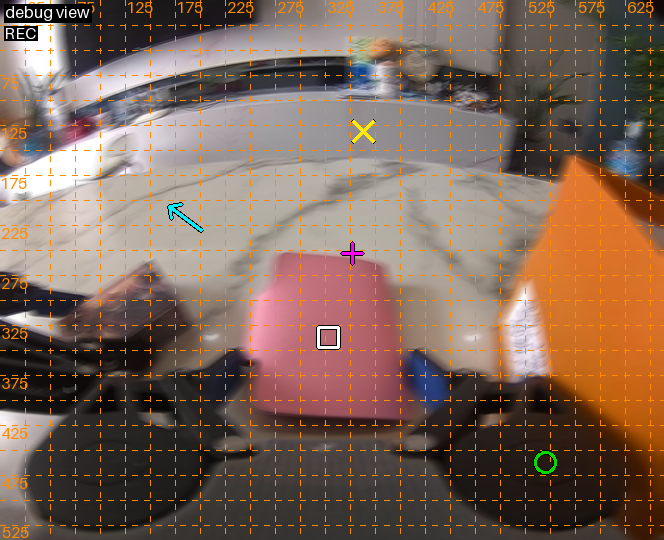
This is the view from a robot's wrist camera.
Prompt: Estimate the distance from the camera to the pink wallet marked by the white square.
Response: Maybe 14.7 centimeters.

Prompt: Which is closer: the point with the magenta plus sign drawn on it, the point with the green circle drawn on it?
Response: the point with the green circle drawn on it

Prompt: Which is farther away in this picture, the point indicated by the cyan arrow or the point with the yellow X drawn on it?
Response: The point with the yellow X drawn on it is the farther one.

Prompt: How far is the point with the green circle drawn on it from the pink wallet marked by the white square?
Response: I'd say 11.4 centimeters.

